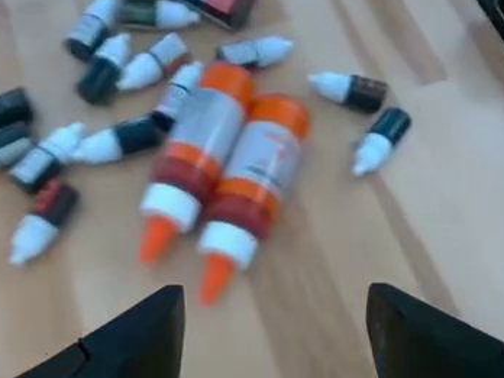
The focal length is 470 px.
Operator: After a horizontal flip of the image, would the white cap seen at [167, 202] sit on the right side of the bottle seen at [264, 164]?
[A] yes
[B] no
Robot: A
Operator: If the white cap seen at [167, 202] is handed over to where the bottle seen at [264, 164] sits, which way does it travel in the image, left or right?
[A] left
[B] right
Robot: B
